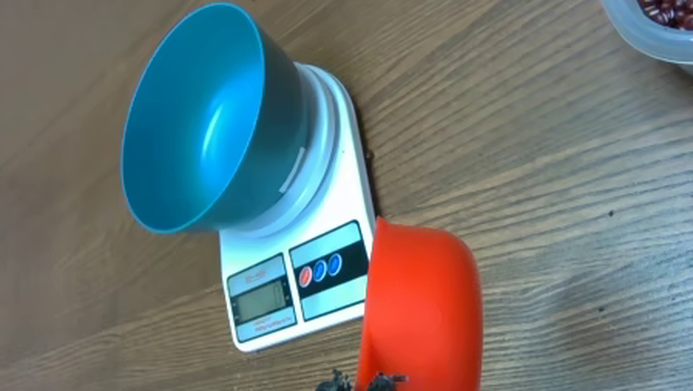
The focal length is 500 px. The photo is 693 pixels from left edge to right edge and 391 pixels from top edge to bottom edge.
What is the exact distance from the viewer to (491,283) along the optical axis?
294 mm

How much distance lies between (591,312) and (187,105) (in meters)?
0.341

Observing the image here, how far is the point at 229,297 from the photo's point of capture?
0.410 metres

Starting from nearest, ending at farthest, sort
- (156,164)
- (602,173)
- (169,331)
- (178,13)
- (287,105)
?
(602,173), (287,105), (156,164), (169,331), (178,13)

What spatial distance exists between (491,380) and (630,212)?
0.120 meters

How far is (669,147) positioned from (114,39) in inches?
25.80

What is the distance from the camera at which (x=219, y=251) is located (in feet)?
1.536

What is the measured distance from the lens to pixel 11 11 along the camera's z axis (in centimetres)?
62.0

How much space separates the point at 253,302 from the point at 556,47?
0.918 ft

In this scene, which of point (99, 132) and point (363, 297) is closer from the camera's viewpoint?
point (363, 297)

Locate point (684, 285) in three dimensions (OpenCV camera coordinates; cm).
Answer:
(16.4, 4.3, 23.2)

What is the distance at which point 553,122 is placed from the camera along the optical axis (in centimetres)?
29.5

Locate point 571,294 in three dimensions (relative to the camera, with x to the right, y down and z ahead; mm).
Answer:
(122, 54, 264)

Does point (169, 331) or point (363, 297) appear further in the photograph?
point (169, 331)

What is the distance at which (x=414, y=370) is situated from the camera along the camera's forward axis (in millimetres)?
109

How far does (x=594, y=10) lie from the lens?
0.969 ft

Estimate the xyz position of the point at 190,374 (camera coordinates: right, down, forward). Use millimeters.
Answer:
(-141, 163, 451)

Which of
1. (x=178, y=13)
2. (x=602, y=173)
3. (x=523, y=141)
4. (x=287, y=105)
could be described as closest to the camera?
(x=602, y=173)

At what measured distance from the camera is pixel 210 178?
16.89 inches

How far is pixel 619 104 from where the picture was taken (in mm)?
273

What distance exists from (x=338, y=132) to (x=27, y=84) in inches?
23.12

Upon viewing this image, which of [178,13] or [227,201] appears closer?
[227,201]

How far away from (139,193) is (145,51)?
0.339m
